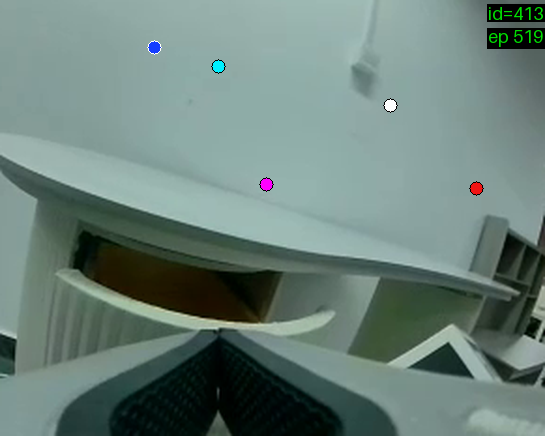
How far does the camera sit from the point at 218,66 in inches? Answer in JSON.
{"result_in": 28.5}
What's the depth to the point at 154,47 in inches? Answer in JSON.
{"result_in": 25.6}
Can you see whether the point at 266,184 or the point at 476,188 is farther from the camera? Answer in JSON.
{"result": "point at 476,188"}
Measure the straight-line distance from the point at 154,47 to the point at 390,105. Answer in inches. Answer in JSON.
{"result_in": 32.1}
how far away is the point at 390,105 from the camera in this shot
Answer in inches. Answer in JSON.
{"result_in": 37.8}
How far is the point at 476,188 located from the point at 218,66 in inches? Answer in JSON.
{"result_in": 49.9}
